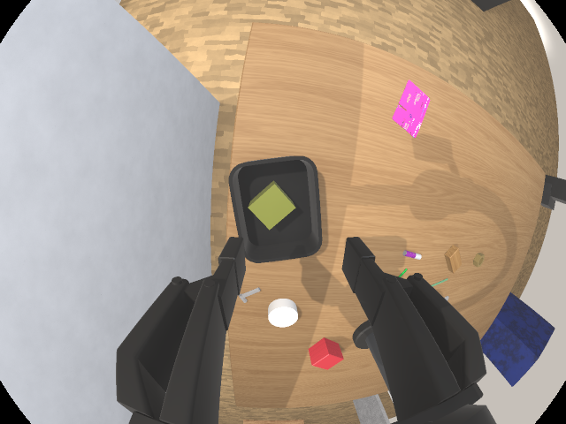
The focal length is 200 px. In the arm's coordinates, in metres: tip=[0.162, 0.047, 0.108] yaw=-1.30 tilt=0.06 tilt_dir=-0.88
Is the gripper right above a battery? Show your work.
Battery: at (412, 254)
Spot straight below the gripper: (282, 207)
Gap right in the image: about 0.237 m
Gap up in the image: about -0.094 m
Image right, in the arm's axes = (cos(yaw), sin(yaw)) = (cos(-1.30), sin(-1.30)) = (0.267, -0.964)
Image up, in the arm's axes = (-sin(yaw), cos(yaw)) = (0.964, 0.267)
Move = gap right * image right + gap up * image up = 0.237 * (0.267, -0.964) + (-0.094) * (0.964, 0.267) = (-0.027, -0.254) m
Goal = tip + move = (0.162, 0.047) + (-0.027, -0.254) = (0.135, -0.207) m
Distance to move = sqrt((-0.027)^2 + (-0.254)^2) = 0.255 m
Lined up (within 0.02 m)? 0.255 >= 0.02, so no
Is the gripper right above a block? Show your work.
Block: at (271, 205)
Spot straight below the gripper: (282, 207)
Gap right in the image: about -0.013 m
Gap up in the image: about 0.003 m
Image right, in the arm's axes = (cos(yaw), sin(yaw)) = (cos(-1.30), sin(-1.30)) = (0.267, -0.964)
Image up, in the arm's axes = (-sin(yaw), cos(yaw)) = (0.964, 0.267)
Move = gap right * image right + gap up * image up = -0.013 * (0.267, -0.964) + 0.003 * (0.964, 0.267) = (-0.001, 0.013) m
Goal = tip + move = (0.162, 0.047) + (-0.001, 0.013) = (0.161, 0.060) m
Distance to move = sqrt((-0.001)^2 + 0.013^2) = 0.013 m
Lined up (within 0.02 m)? 0.013 < 0.02, so yes
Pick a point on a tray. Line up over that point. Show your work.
Tray: at (294, 226)
Spot straight below the gripper: (282, 207)
Gap right in the image: about 0.019 m
Gap up in the image: about -0.036 m
Image right, in the arm's axes = (cos(yaw), sin(yaw)) = (cos(-1.30), sin(-1.30)) = (0.267, -0.964)
Image up, in the arm's axes = (-sin(yaw), cos(yaw)) = (0.964, 0.267)
Move = gap right * image right + gap up * image up = 0.019 * (0.267, -0.964) + (-0.036) * (0.964, 0.267) = (-0.030, -0.028) m
Goal = tip + move = (0.162, 0.047) + (-0.030, -0.028) = (0.132, 0.019) m
Distance to move = sqrt((-0.030)^2 + (-0.028)^2) = 0.041 m
Lined up to begin with (within 0.02 m)? 0.041 >= 0.02, so no
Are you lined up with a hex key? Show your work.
Hex key: at (248, 294)
Spot straight below the gripper: (282, 207)
Gap right in the image: about -0.052 m
Gap up in the image: about -0.153 m
Image right, in the arm's axes = (cos(yaw), sin(yaw)) = (cos(-1.30), sin(-1.30)) = (0.267, -0.964)
Image up, in the arm's axes = (-sin(yaw), cos(yaw)) = (0.964, 0.267)
Move = gap right * image right + gap up * image up = -0.052 * (0.267, -0.964) + (-0.153) * (0.964, 0.267) = (-0.161, 0.009) m
Goal = tip + move = (0.162, 0.047) + (-0.161, 0.009) = (0.001, 0.056) m
Distance to move = sqrt((-0.161)^2 + 0.009^2) = 0.161 m
Lined up (within 0.02 m)? 0.161 >= 0.02, so no
